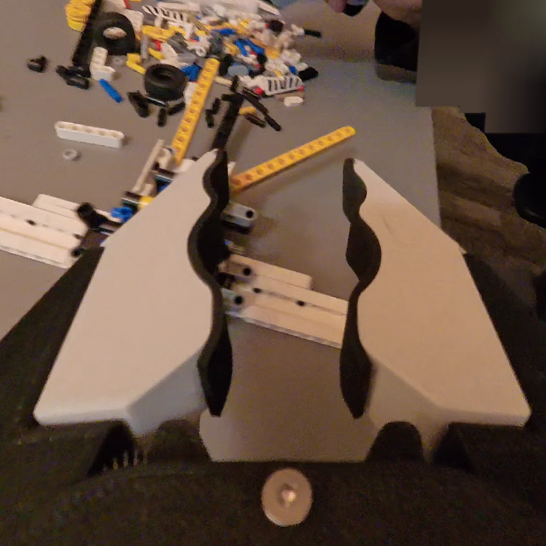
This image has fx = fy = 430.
Operator: How far from point (371, 235) is point (141, 413)?
A: 3.6 centimetres
B: 5.9 centimetres
Robot: B
Operator: How far away does point (454, 477) sit from the point where this was shot?
A: 2.6 centimetres
B: 5.6 centimetres
Robot: B
Operator: farther from camera: point (175, 263) or point (141, 413)?
A: point (175, 263)
B: point (141, 413)
Robot: A
Operator: Who's closer to the camera, point (377, 284) or point (490, 167)?
A: point (377, 284)
B: point (490, 167)
Robot: A
Operator: quick q: point (415, 398) farther from cam than point (371, 235)?
A: Yes
B: No
Robot: B
